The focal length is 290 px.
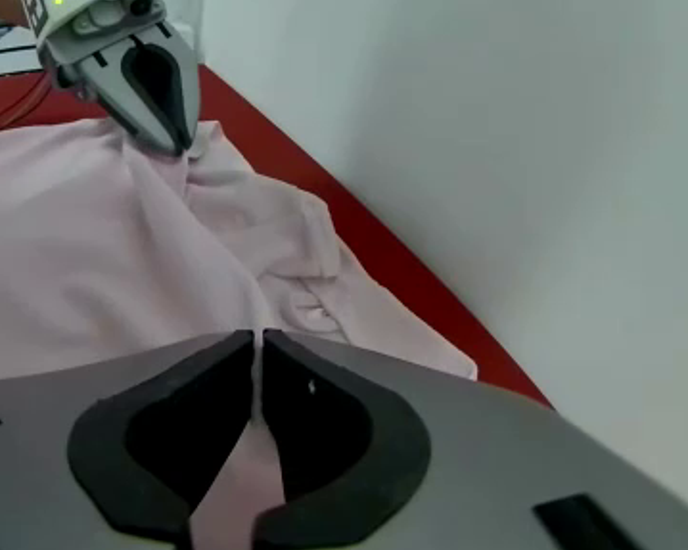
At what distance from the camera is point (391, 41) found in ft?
0.662

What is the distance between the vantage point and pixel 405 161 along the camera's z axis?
24.2 centimetres

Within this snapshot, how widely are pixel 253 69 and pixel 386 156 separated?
299mm

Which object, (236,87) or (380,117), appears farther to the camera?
(236,87)

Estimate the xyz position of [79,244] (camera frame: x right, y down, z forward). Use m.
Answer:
(-0.157, -0.009, 0.128)

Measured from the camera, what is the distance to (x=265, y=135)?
13.15 inches

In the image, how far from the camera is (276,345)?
10.3 cm

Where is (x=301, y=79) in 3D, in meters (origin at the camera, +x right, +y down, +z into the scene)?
(-0.040, -0.235, 0.298)

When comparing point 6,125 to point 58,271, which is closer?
point 58,271

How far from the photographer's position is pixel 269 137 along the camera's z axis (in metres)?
0.332

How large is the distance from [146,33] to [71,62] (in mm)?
66

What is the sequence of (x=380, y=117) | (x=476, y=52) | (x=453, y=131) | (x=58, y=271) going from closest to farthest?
(x=58, y=271) → (x=476, y=52) → (x=453, y=131) → (x=380, y=117)

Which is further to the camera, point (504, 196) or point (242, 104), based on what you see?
point (242, 104)

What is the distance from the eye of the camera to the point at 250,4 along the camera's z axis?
1.042 feet

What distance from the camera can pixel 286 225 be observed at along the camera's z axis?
0.661ft

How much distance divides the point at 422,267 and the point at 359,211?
7.8 cm

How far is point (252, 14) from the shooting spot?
32.2 cm

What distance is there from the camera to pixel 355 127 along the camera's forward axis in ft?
0.875

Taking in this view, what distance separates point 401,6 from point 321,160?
0.596 ft

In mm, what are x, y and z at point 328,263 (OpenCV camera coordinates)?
(-10, -8, 203)

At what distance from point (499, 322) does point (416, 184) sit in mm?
124

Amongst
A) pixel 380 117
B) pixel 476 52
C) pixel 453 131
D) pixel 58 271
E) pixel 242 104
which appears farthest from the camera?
pixel 242 104

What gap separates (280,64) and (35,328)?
398mm
